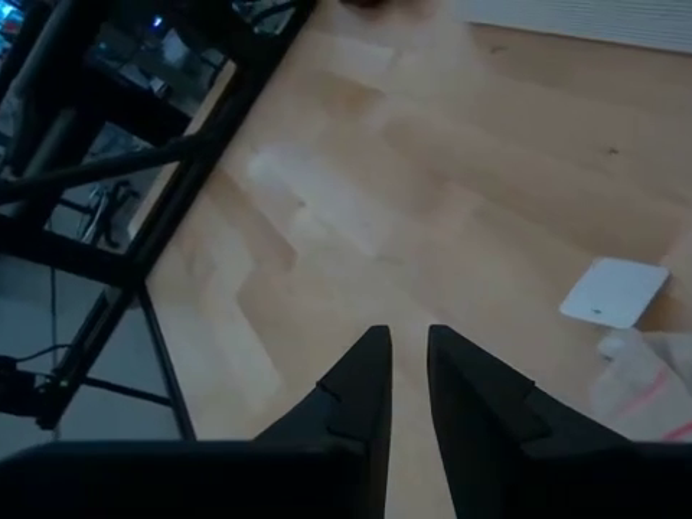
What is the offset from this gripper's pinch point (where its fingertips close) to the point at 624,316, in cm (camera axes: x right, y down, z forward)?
(11.7, 0.8, 10.5)

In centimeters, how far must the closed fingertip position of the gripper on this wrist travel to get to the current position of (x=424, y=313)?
22.4

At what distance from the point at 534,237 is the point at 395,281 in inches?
4.34

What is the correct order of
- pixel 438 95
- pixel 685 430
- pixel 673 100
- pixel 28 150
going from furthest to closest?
pixel 28 150 > pixel 438 95 > pixel 673 100 > pixel 685 430

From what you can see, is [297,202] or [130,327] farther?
[130,327]

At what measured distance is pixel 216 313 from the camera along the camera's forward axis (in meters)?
0.53

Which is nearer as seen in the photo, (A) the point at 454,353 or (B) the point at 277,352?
(A) the point at 454,353

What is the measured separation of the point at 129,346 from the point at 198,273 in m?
0.17

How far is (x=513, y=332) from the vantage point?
0.906 ft

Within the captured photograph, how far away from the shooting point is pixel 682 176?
241 mm

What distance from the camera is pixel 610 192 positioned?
0.869 feet

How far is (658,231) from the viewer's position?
240mm

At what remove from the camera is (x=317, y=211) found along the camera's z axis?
46.3cm

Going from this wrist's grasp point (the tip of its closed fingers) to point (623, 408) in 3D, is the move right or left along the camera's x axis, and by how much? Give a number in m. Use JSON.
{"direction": "right", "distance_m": 0.106}

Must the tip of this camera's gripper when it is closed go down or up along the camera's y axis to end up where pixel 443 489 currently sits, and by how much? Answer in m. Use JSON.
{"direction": "down", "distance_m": 0.117}

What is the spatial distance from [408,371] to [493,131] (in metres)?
0.18

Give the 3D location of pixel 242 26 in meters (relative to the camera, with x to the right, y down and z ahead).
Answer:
(-0.134, -0.303, 0.610)

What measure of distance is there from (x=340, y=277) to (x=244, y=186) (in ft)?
0.83

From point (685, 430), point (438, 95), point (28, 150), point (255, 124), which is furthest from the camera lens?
point (28, 150)

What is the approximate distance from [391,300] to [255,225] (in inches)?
9.55

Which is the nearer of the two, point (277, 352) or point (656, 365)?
point (656, 365)

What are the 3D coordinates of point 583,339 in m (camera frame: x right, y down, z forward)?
(0.128, 0.043, 0.247)

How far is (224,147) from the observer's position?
0.68 m

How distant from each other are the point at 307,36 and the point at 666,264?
0.55 m

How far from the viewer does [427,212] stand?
0.36m

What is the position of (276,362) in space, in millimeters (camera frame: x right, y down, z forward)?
(-63, 93, 425)

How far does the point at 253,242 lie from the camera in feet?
1.74
